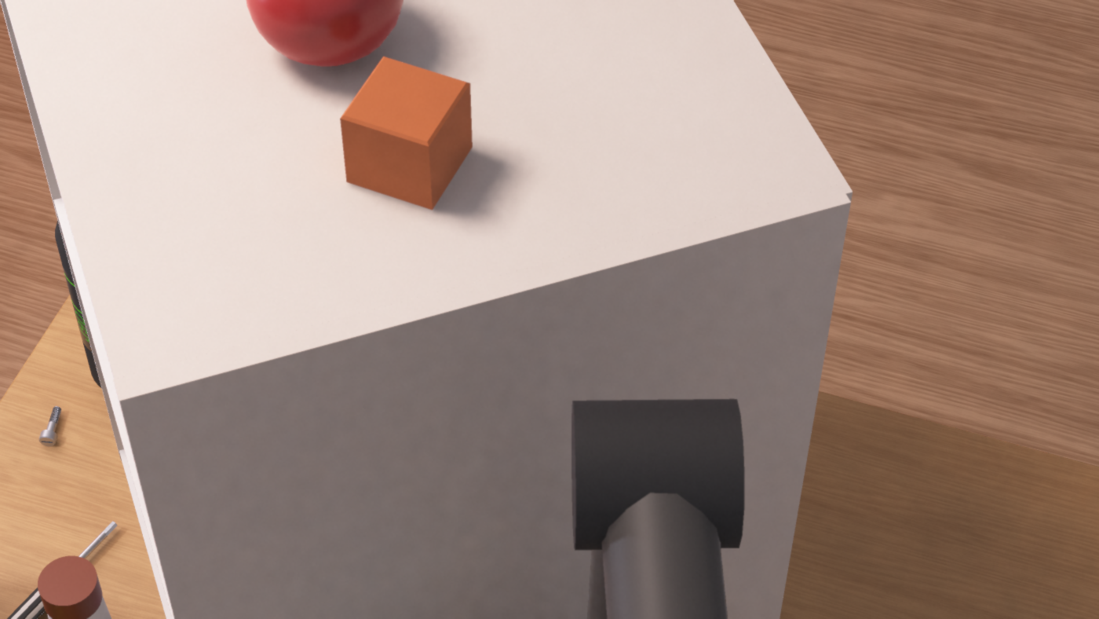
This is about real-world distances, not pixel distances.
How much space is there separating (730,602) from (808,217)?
0.291 meters

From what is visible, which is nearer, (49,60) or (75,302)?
(49,60)

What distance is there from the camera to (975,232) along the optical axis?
246.0cm

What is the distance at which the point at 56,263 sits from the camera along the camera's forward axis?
7.942ft

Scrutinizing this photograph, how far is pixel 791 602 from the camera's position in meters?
1.314

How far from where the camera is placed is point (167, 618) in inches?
50.83

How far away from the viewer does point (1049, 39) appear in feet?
8.783

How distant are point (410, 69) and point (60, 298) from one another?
1.621 meters

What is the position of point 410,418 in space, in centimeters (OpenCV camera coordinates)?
(-5.8, 4.5, 86.0)

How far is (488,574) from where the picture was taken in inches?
38.23

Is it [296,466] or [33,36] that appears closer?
[296,466]

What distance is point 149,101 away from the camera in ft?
2.927

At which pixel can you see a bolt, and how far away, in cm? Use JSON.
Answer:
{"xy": [49, 433], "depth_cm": 138.3}

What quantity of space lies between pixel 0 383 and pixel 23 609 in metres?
1.059

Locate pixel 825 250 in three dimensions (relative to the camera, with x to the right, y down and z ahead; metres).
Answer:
(0.117, -0.025, 0.875)

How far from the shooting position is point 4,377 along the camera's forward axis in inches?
91.01

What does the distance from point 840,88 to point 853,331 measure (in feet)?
1.306

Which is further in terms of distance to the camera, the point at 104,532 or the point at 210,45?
the point at 104,532
